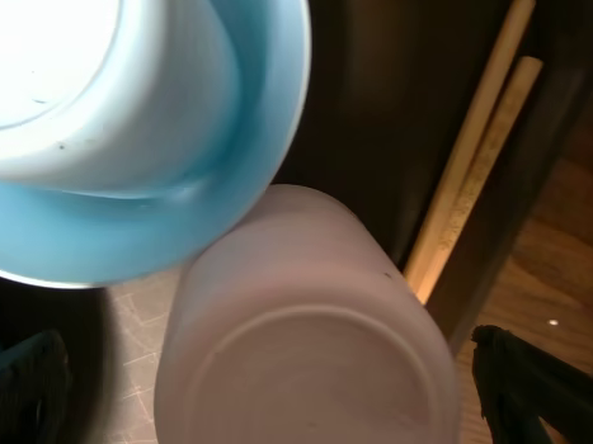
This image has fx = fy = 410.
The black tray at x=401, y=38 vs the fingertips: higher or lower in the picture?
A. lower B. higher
B
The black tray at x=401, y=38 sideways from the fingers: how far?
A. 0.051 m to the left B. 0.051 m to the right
B
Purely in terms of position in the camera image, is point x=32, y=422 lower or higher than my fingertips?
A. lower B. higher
A
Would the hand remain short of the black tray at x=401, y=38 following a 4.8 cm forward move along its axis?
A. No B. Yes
B
